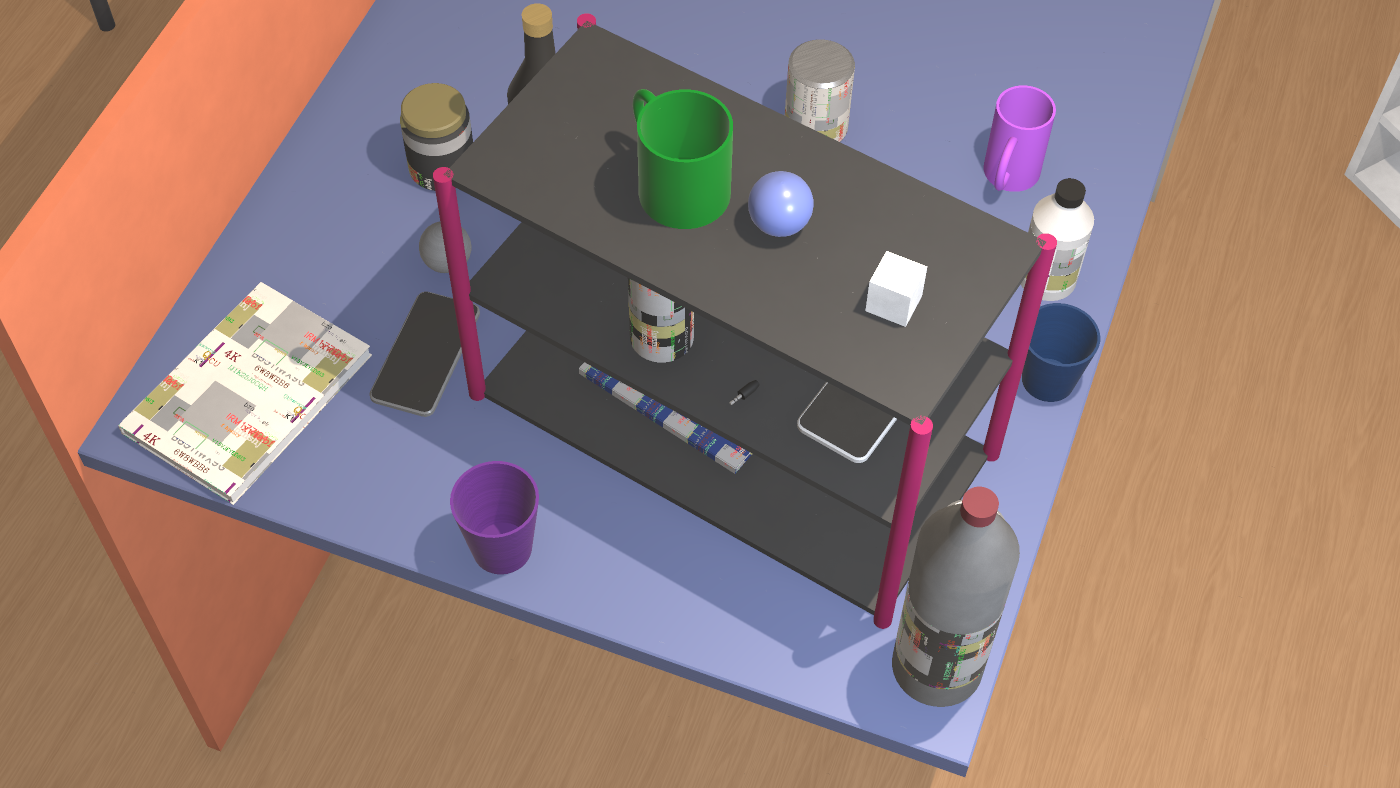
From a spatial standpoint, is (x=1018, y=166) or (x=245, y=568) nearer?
(x=1018, y=166)

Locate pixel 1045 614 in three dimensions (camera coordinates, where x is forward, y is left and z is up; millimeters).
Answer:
(2708, -492, -314)

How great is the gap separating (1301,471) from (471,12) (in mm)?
1419

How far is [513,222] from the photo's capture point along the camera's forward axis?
2.122 metres

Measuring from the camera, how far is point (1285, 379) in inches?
115.55

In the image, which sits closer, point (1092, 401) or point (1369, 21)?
point (1092, 401)

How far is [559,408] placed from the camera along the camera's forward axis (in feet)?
6.481

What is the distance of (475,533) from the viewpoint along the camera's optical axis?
5.881ft

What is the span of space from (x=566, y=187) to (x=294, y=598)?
46.19 inches

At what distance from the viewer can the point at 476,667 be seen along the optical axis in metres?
2.654

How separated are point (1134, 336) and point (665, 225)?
148.9 cm

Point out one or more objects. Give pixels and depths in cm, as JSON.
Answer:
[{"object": "jar", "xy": [434, 130], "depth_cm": 205.8}, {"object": "mug", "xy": [683, 137], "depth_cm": 168.5}]

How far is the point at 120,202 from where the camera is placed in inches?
74.03

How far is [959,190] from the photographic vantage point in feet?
7.066

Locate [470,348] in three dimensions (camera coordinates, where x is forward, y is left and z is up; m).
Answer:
(1.911, 0.231, 0.046)

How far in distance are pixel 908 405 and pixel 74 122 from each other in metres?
2.089

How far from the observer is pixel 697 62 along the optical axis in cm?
225.8

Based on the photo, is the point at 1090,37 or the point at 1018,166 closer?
the point at 1018,166
